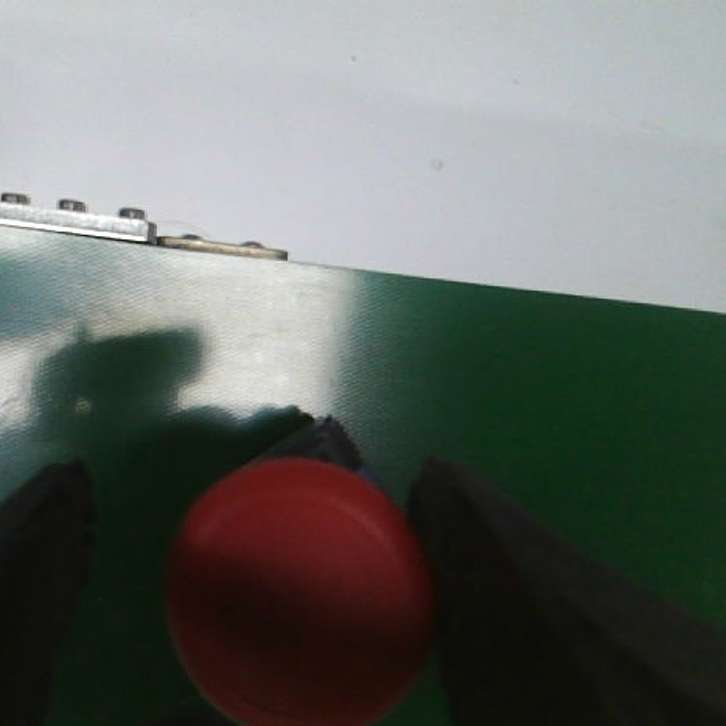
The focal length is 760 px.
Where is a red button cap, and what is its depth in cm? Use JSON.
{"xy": [300, 614], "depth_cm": 10.7}
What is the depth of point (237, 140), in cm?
26.0
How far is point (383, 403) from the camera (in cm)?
19.0
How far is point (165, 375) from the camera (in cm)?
18.3
